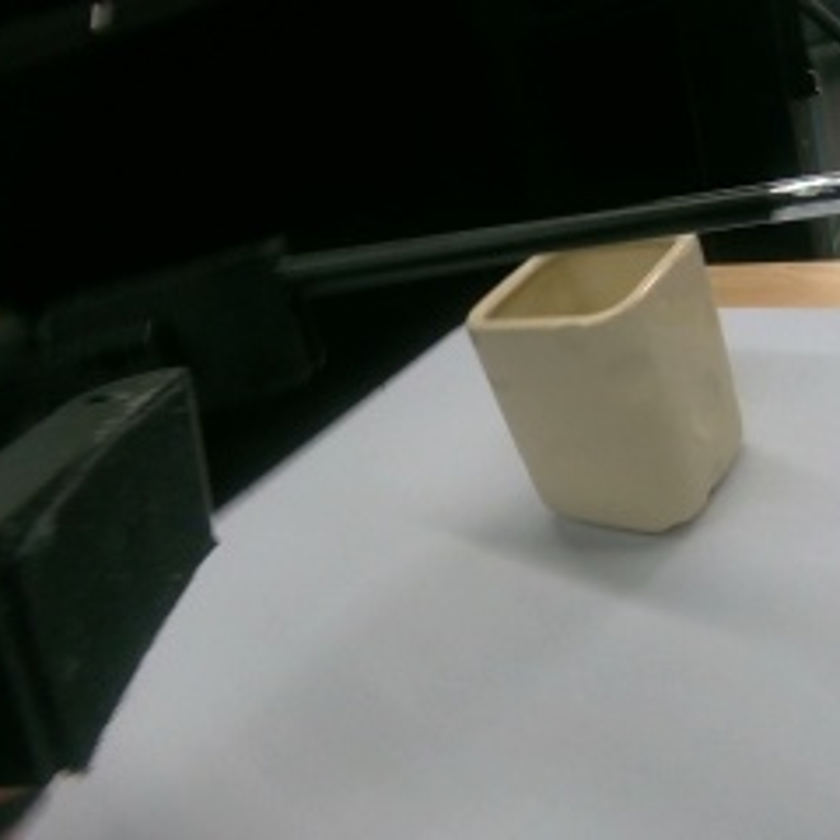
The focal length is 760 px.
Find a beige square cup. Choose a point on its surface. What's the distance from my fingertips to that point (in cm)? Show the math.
Where the fingertips would meet: at (559, 464), depth ≈ 11.2 cm
Beige square cup: at (596, 327), depth ≈ 27.0 cm
Ahead = object depth - fingertip depth = 27.0 - 11.2 = 15.8 cm
Right of the fingertips ≈ 2.6 cm
Down from the fingertips ≈ -3.9 cm
Distance = √(ahead² + right² + down²) = √(15.8² + 2.6² + (-3.9)²) = 16.5 cm
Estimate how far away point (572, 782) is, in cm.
24.4
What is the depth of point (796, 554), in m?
0.292
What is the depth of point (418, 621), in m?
0.335
